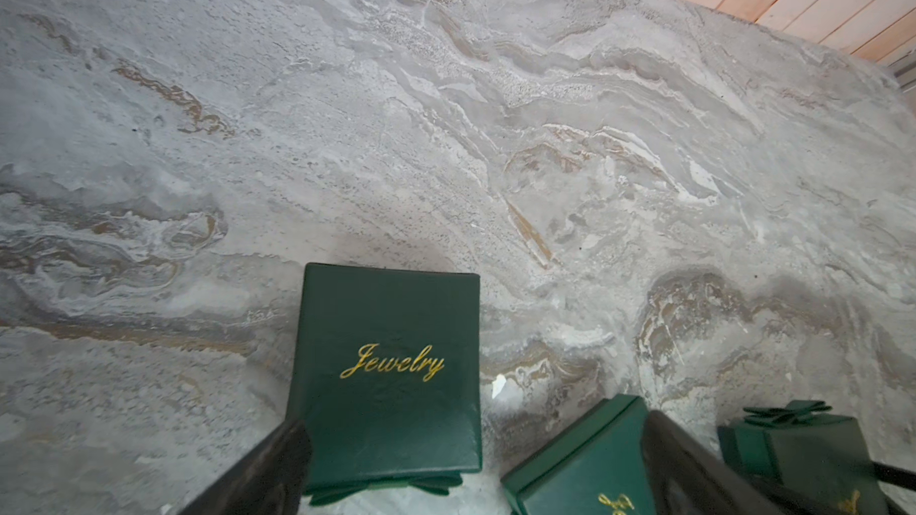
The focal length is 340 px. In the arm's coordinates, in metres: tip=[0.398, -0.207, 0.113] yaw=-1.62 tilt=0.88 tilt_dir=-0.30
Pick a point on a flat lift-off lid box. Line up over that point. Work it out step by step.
Flat lift-off lid box: at (574, 466)
Going straight down, the gripper lands at: (435, 410)
Gap right in the image ≈ 0.068 m
Gap up in the image ≈ -0.025 m
Image right, in the arm's axes = (cos(yaw), sin(yaw)) = (cos(-1.62), sin(-1.62)) = (-0.049, -0.999)
Image up, in the arm's axes = (-sin(yaw), cos(yaw)) = (0.999, -0.049)
Move = gap right * image right + gap up * image up = 0.068 * (-0.049, -0.999) + (-0.025) * (0.999, -0.049) = (-0.028, -0.067) m
New position = tip + move = (0.398, -0.207) + (-0.028, -0.067) = (0.370, -0.274) m
Distance to move = sqrt((-0.028)^2 + (-0.067)^2) = 0.073 m
Lined up before the move (within 0.02 m)? 0.073 >= 0.02, so no
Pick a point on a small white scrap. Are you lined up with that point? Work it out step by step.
Small white scrap: at (497, 385)
Going straight down, the gripper lands at: (435, 410)
Gap right in the image ≈ 0.043 m
Gap up in the image ≈ 0.008 m
Image right, in the arm's axes = (cos(yaw), sin(yaw)) = (cos(-1.62), sin(-1.62)) = (-0.049, -0.999)
Image up, in the arm's axes = (-sin(yaw), cos(yaw)) = (0.999, -0.049)
Move = gap right * image right + gap up * image up = 0.043 * (-0.049, -0.999) + 0.008 * (0.999, -0.049) = (0.006, -0.043) m
New position = tip + move = (0.398, -0.207) + (0.006, -0.043) = (0.404, -0.250) m
Distance to move = sqrt(0.006^2 + (-0.043)^2) = 0.043 m
Lined up (within 0.02 m)? 0.043 >= 0.02, so no
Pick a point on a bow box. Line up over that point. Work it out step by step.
Bow box: at (387, 372)
Going straight down, the gripper lands at: (435, 410)
Gap right in the image ≈ -0.022 m
Gap up in the image ≈ 0.014 m
Image right, in the arm's axes = (cos(yaw), sin(yaw)) = (cos(-1.62), sin(-1.62)) = (-0.049, -0.999)
Image up, in the arm's axes = (-sin(yaw), cos(yaw)) = (0.999, -0.049)
Move = gap right * image right + gap up * image up = -0.022 * (-0.049, -0.999) + 0.014 * (0.999, -0.049) = (0.015, 0.021) m
New position = tip + move = (0.398, -0.207) + (0.015, 0.021) = (0.413, -0.186) m
Distance to move = sqrt(0.015^2 + 0.021^2) = 0.026 m
Lined up before the move (within 0.02 m)? 0.026 >= 0.02, so no
